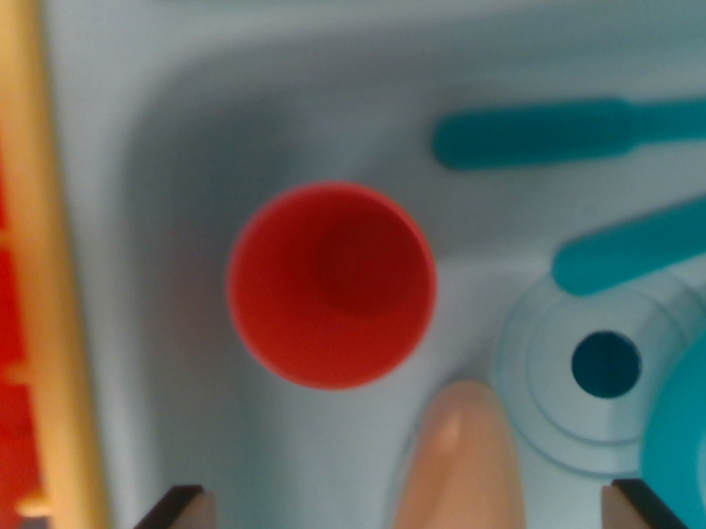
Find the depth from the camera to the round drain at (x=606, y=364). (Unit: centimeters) 20.5 centimeters.
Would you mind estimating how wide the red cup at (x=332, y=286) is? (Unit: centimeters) 4.1 centimeters.
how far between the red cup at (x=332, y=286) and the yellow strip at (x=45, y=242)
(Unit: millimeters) 78 millimeters.
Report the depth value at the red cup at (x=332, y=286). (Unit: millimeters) 203 millimeters.
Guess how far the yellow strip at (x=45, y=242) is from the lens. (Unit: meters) 0.140 meters.
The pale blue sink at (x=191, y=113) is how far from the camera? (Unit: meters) 0.163 meters.
